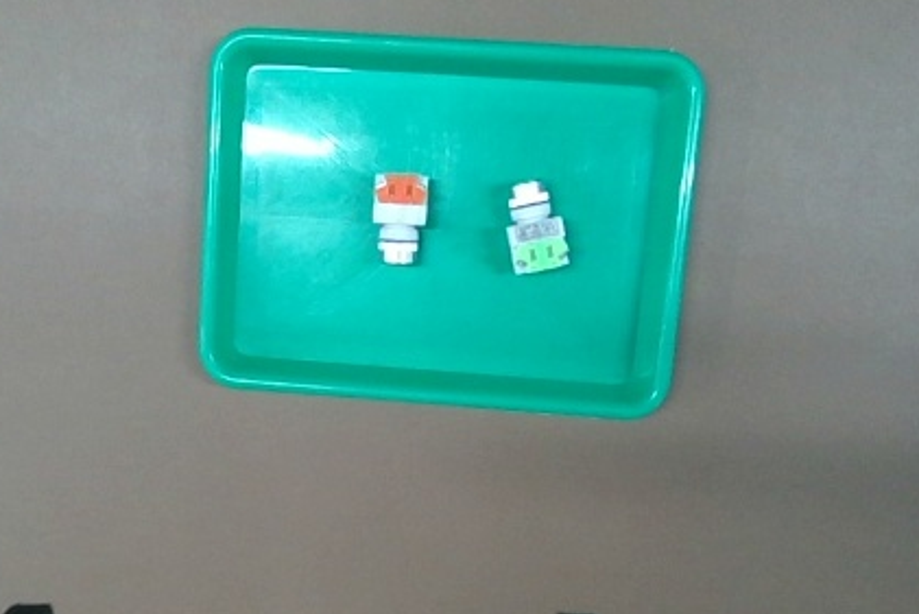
Q: Tell me how wide the green tray is.
A: 33.7 cm
Q: What depth would a depth sensor at the camera report for the green tray?
A: 60.6 cm
